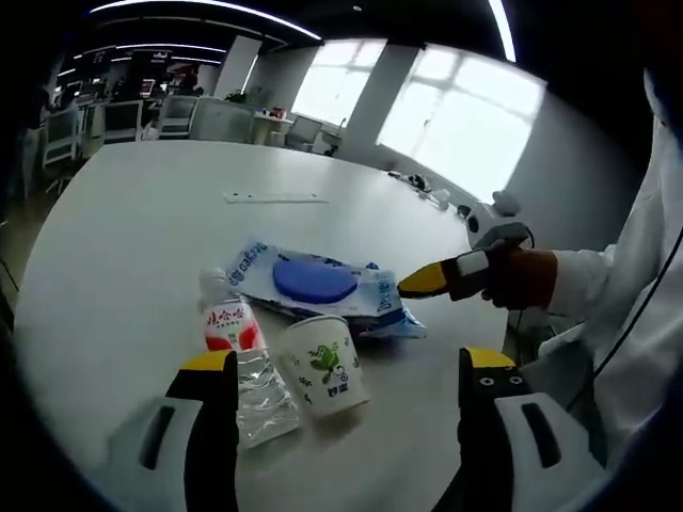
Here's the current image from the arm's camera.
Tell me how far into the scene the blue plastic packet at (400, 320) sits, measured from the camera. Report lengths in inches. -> About 9.3 in.
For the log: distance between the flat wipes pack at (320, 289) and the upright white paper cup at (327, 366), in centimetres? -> About 11.1 cm.
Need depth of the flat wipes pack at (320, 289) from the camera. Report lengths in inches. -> About 10.3 in.
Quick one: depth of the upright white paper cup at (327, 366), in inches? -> About 6.3 in.
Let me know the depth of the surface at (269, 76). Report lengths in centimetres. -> About 413.2 cm.
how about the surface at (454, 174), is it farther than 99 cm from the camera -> Yes.
